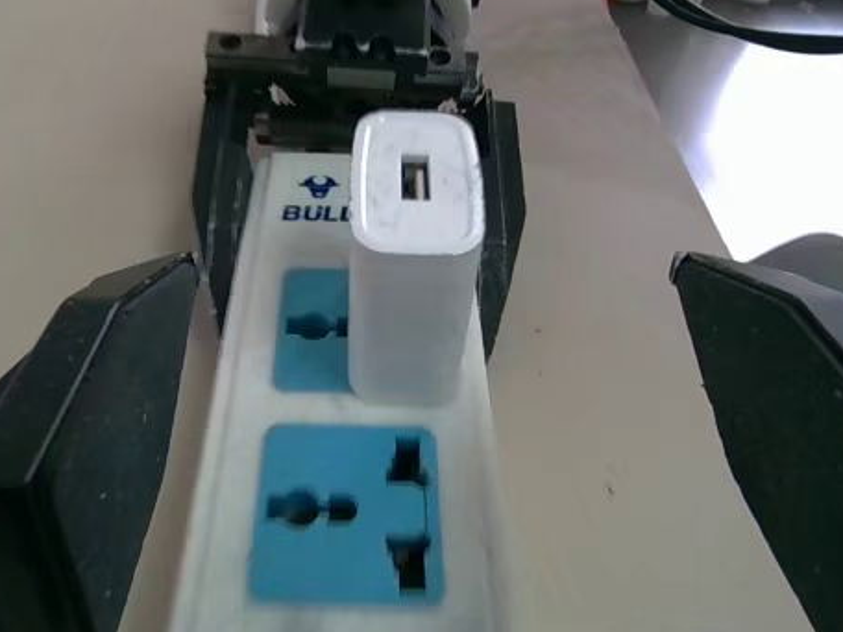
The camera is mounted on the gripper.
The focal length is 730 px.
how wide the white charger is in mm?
21
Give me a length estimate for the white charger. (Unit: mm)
56
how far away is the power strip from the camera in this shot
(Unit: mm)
127
